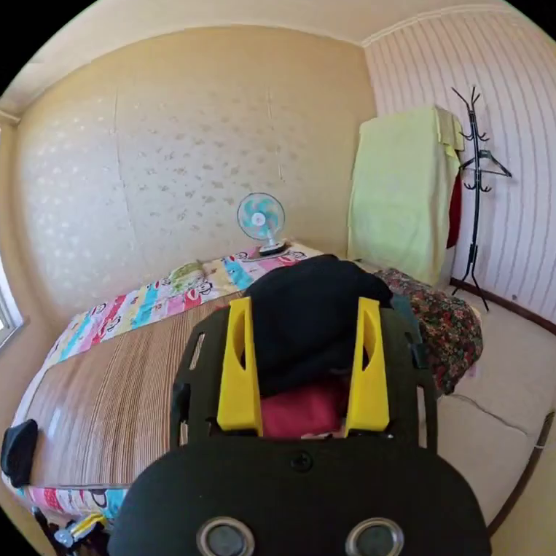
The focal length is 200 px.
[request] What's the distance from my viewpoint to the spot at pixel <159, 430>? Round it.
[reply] 0.4 m
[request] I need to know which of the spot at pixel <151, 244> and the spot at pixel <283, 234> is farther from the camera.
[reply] the spot at pixel <283, 234>
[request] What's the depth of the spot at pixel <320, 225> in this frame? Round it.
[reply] 2.2 m
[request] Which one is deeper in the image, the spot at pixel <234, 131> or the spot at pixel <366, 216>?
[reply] the spot at pixel <366, 216>
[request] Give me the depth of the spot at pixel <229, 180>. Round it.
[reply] 1.8 m
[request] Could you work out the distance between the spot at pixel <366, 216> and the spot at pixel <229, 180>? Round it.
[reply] 1.4 m
